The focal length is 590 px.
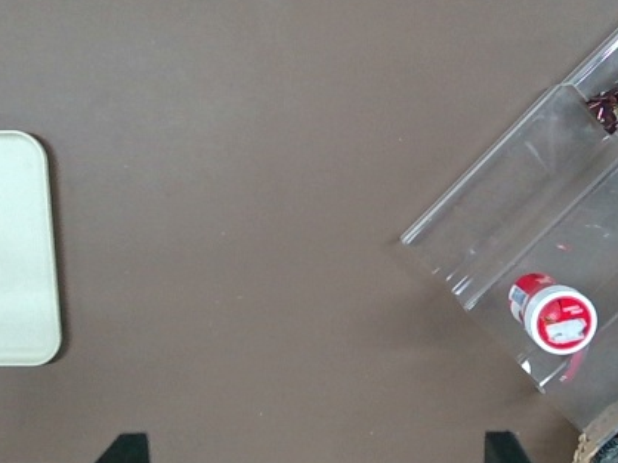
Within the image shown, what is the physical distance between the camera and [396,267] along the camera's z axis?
0.62m

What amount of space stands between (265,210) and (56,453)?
37.2cm

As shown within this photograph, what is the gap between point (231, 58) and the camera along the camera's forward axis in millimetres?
609

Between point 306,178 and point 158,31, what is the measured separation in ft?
0.69

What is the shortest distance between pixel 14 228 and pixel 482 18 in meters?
0.54

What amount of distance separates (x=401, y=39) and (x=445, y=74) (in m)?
0.06

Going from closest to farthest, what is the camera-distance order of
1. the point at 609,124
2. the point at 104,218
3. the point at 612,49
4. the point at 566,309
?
the point at 566,309 → the point at 609,124 → the point at 612,49 → the point at 104,218

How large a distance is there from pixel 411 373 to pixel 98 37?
48.0 centimetres

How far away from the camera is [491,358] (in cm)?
61.9

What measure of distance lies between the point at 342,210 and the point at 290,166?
71 millimetres

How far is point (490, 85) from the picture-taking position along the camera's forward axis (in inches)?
22.88

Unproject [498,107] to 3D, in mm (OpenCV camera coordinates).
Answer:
(193, -126, 582)

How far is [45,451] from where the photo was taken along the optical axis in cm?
70.0

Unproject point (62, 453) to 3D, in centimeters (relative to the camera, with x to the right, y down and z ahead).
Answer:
(-27.8, 25.3, 69.7)

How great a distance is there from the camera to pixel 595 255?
0.59 meters

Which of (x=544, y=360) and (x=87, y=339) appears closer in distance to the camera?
(x=544, y=360)

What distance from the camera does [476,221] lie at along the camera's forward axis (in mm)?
599

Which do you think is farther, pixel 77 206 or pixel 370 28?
pixel 77 206

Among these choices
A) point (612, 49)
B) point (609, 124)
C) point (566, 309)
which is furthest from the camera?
point (612, 49)

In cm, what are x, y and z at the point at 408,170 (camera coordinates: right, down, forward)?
(10.4, -6.3, 60.4)

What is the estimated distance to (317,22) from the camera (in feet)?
1.95

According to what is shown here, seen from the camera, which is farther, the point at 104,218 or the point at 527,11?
the point at 104,218

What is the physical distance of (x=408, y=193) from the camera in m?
0.61
